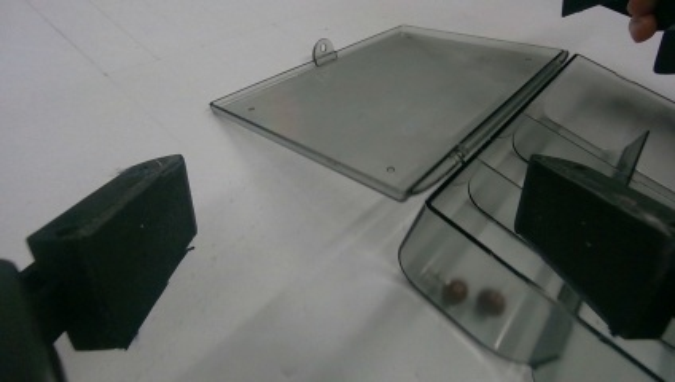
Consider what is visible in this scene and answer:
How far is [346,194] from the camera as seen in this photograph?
168 mm

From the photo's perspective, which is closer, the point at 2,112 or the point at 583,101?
the point at 2,112

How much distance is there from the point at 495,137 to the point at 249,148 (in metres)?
0.115

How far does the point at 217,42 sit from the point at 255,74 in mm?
41

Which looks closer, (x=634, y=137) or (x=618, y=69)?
(x=634, y=137)

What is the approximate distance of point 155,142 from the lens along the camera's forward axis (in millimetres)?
165

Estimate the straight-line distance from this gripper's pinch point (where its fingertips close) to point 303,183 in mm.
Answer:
63

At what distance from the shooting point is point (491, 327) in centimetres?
12.4

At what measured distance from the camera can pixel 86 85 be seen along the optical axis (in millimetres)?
180

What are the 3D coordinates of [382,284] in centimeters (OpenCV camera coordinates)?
(1.8, 3.8, 14.2)

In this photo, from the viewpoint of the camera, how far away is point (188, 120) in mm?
179

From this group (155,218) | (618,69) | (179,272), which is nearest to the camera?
(155,218)

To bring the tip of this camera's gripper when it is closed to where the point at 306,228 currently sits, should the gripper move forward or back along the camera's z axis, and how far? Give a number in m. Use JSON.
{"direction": "forward", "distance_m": 0.044}

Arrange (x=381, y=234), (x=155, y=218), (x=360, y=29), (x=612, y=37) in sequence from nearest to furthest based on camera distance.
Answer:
1. (x=155, y=218)
2. (x=381, y=234)
3. (x=360, y=29)
4. (x=612, y=37)

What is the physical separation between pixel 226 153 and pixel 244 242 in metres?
0.051

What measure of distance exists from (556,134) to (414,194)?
172 millimetres

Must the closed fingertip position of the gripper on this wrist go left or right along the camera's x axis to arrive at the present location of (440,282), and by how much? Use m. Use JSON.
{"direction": "right", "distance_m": 0.034}

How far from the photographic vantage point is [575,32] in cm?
36.9

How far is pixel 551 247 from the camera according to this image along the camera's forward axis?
0.250 ft

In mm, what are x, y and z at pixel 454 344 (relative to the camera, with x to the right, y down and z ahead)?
(45, 59, 131)

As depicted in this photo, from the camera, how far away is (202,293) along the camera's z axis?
0.126 meters

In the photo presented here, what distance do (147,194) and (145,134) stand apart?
11.7 cm

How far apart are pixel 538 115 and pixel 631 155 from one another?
6.4 cm

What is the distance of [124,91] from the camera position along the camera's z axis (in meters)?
0.183

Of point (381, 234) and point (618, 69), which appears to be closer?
point (381, 234)

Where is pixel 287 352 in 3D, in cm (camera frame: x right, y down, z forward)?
(-1.7, 5.6, 11.9)

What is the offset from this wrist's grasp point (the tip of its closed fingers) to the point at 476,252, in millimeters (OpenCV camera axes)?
(39, 24, 0)
